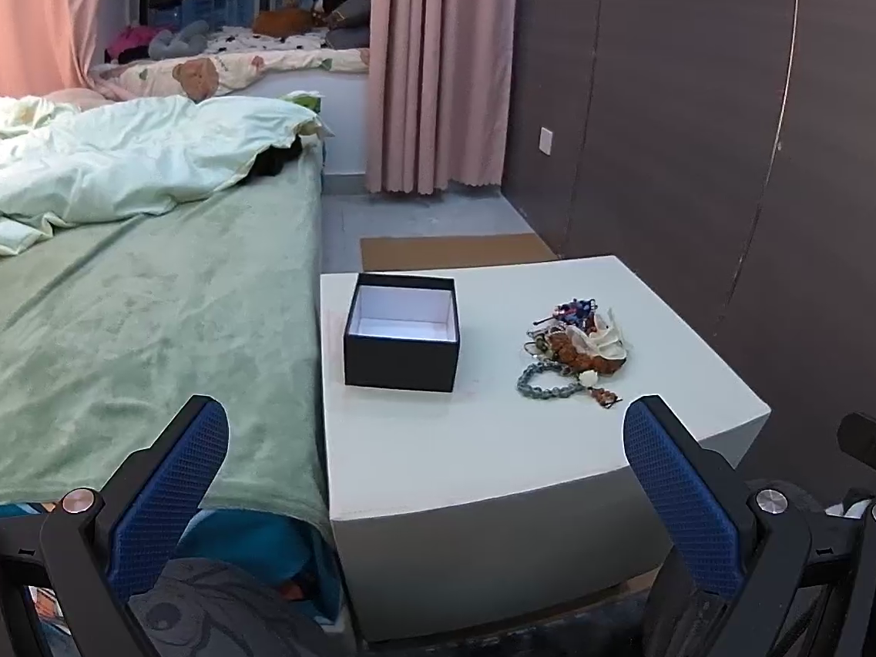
**Jaw opening for the open black box? [centimeters] Roughly is fine.**
10 centimeters

**Find the real distance, not the image one, between the bed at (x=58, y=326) and the low white table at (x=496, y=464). [centimeters] Roughly is fine.**
52 centimeters

**I need to know which of the low white table and the bed is farther from the camera.**
The bed

